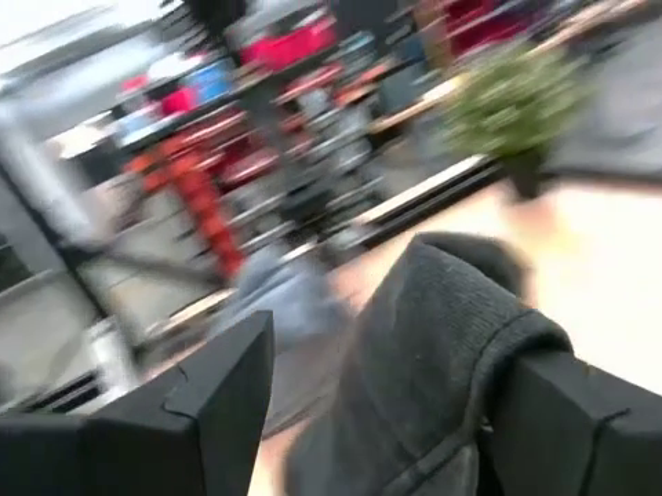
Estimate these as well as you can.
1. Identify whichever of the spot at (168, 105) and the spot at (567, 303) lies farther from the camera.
the spot at (168, 105)
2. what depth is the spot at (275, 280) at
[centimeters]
45.2 cm
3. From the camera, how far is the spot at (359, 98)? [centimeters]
241.9 cm
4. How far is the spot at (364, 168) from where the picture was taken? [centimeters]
242.6 cm
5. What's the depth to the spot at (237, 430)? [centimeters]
7.4 cm
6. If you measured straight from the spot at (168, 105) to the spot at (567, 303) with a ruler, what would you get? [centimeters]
265.9 cm
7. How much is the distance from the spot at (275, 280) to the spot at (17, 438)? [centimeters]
42.0 cm
